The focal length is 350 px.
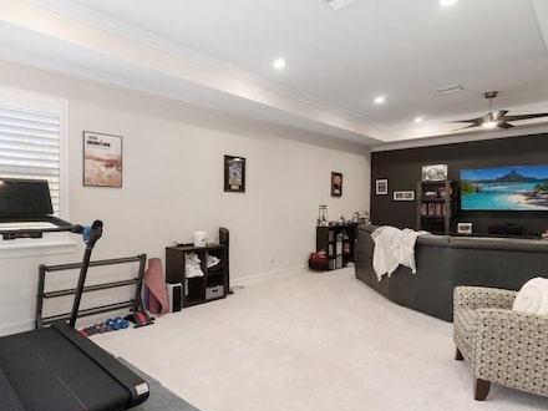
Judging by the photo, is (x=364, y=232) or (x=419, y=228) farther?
(x=419, y=228)

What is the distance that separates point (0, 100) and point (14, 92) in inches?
5.7

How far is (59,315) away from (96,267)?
0.61 m

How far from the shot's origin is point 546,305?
2.52 meters

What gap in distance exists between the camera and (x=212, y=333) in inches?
135

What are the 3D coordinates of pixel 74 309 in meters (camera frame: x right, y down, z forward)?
(-1.73, 0.90, 2.81)

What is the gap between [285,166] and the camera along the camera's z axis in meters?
6.38

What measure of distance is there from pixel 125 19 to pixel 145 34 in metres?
0.27

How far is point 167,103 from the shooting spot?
14.5 feet

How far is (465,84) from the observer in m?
5.42

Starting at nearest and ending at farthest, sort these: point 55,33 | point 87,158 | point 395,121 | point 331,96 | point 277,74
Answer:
point 55,33
point 87,158
point 277,74
point 331,96
point 395,121

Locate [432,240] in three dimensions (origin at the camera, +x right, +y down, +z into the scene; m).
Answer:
(1.76, 0.42, 4.22)

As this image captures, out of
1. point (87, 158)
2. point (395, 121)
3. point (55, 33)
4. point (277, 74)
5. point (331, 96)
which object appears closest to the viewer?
point (55, 33)

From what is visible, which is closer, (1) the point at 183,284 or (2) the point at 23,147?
(2) the point at 23,147

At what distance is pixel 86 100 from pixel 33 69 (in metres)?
0.54

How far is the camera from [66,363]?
2.22 metres

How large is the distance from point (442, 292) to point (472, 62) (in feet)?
8.98

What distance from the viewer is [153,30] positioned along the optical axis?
3.42m

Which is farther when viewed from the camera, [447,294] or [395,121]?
[395,121]

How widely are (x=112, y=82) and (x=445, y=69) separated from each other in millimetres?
4027

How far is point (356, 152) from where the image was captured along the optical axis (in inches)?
333

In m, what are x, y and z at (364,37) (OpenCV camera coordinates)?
(0.88, -1.69, 3.83)

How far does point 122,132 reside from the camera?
392 centimetres
